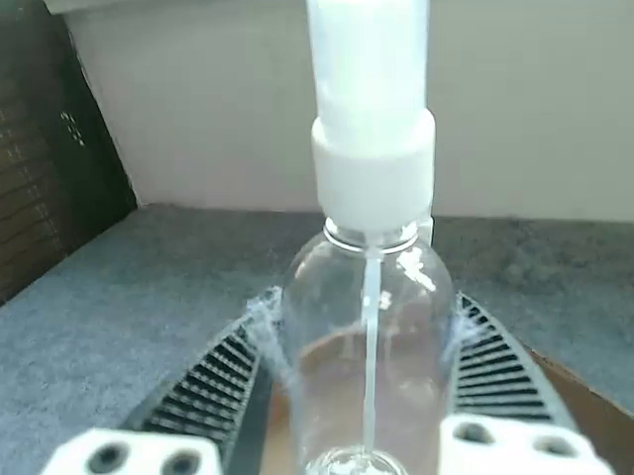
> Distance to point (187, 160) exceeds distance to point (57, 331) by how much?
The gap is 14.1 cm.
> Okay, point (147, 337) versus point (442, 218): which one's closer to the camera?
It looks like point (147, 337) is nearer.
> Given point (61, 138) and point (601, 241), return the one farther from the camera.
point (61, 138)
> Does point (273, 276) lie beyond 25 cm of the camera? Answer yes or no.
Yes.
